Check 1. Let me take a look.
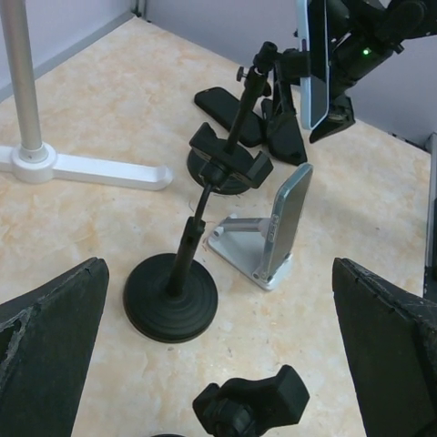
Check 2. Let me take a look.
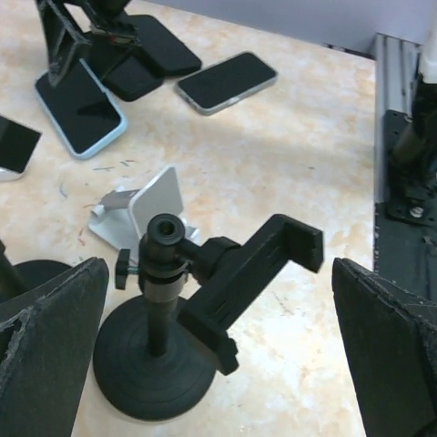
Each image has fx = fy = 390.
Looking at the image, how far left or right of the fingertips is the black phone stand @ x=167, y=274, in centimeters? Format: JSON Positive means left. {"left_cm": 2.6}
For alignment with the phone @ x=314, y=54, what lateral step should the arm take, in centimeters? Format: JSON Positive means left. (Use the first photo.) {"left_cm": -10.8}
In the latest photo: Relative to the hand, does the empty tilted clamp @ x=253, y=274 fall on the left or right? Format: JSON {"result": "right"}
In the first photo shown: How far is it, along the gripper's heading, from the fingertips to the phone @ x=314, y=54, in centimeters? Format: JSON {"result_cm": 34.2}
